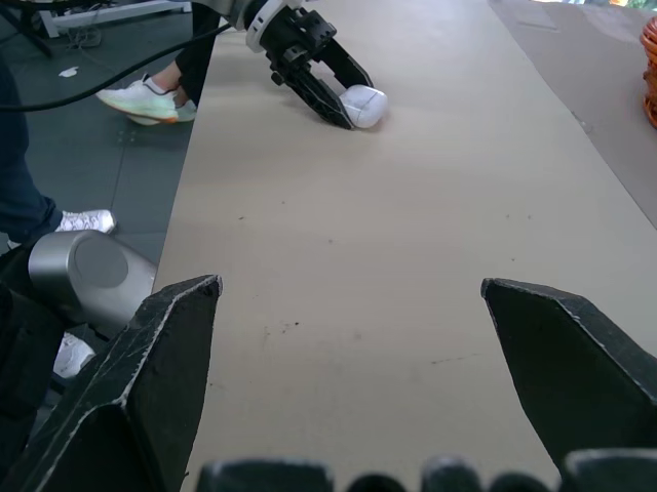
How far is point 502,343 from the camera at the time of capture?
9.5 cm

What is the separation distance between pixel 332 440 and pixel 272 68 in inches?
12.38

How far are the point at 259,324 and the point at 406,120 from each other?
0.245 meters

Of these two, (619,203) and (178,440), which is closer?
(178,440)

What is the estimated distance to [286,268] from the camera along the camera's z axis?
0.853ft

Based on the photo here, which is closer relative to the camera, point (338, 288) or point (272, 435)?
point (272, 435)

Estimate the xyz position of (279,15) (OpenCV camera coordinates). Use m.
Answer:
(-0.043, -0.198, 0.341)

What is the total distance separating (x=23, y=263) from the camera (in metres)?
0.301

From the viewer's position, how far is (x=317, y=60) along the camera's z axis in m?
0.388

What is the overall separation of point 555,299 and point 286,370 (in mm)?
167

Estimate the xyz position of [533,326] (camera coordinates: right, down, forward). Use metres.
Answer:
(0.041, 0.016, 0.081)

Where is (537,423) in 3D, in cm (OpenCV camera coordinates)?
(4.2, 3.6, 8.1)

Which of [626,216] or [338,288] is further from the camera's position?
[626,216]

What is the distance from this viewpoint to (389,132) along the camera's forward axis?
363mm

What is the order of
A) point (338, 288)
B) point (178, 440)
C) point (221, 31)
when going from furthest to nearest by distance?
point (221, 31) > point (338, 288) > point (178, 440)

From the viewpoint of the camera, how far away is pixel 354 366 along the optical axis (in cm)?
22.2

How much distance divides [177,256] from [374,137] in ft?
0.641

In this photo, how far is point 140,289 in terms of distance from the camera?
1.143 feet

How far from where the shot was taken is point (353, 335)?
0.234 m

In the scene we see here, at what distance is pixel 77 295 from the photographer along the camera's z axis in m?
0.312

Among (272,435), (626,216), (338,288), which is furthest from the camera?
(626,216)

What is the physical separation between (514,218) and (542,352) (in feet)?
0.828

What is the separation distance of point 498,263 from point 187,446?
0.248 m
